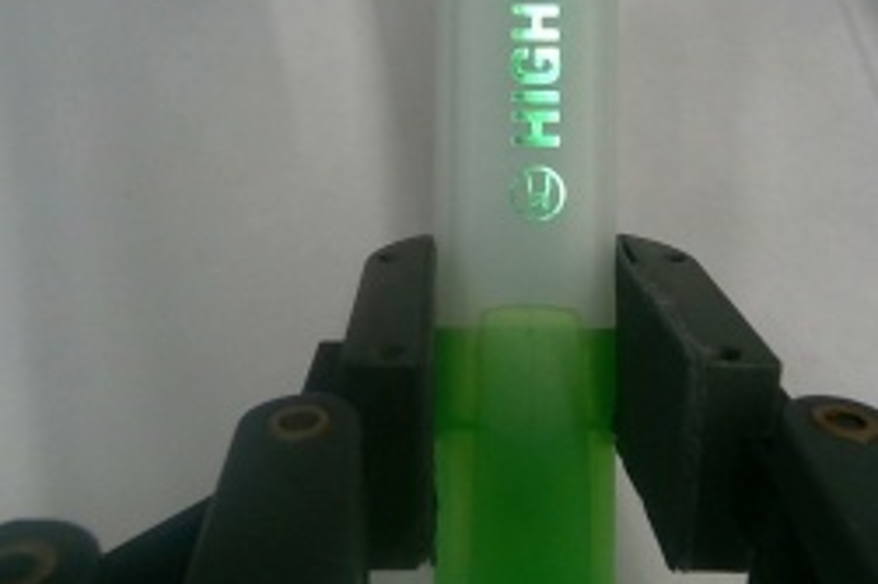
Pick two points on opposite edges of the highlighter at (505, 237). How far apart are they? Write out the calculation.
True size ≈ 1.9 cm
Opposite edges: (439, 237), (610, 238)
Size in pixels = √((610 - 439)² + (238 - 237)²) = 171 px
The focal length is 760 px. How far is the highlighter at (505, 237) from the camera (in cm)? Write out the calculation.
Distance from the camera = focal length × true size / size in pixels = 760 × 1.9 / 171 = 8.4 cm
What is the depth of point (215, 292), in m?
0.14
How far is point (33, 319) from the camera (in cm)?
14.1
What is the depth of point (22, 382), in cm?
13.9
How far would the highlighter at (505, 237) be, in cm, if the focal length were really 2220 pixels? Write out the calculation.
Distance from the camera = focal length × true size / size in pixels = 2220 × 1.9 / 171 = 24.7 cm
